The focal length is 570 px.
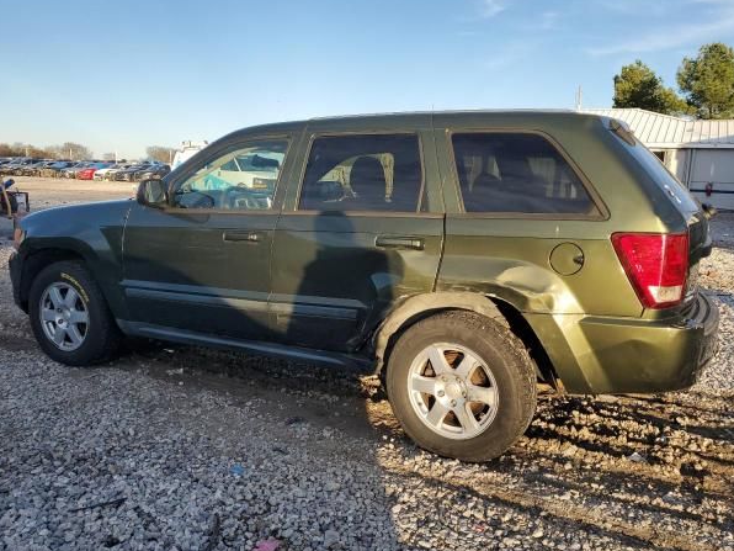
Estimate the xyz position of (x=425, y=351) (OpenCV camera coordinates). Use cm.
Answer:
(34, 44, 332)

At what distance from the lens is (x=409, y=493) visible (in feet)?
9.77

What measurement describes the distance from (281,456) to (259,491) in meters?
0.38

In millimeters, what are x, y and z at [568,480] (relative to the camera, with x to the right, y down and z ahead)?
(1107, 1123, 3139)

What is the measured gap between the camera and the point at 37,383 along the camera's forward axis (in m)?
4.35

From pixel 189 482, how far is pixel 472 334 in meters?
1.72

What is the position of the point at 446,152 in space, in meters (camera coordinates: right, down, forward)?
(0.47, -0.73, 3.41)

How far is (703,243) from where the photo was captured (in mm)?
3259

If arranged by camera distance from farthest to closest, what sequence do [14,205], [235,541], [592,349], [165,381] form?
[14,205] > [165,381] > [592,349] > [235,541]

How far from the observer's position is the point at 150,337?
14.4ft

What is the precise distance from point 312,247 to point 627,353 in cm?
191

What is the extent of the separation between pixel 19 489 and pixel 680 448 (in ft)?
12.3

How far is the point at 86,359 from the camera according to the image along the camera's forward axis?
462 cm

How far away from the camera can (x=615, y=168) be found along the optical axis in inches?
118

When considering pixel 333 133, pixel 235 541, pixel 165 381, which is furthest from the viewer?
pixel 165 381

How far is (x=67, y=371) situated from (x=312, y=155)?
2.71 meters

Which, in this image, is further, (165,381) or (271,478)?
(165,381)

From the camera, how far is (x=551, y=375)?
10.8ft

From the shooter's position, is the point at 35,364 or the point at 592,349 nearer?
the point at 592,349

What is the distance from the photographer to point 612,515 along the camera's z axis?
2.80m

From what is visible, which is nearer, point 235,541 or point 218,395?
point 235,541

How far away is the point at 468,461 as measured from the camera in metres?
3.31

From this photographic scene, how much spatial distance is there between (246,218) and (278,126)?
69cm
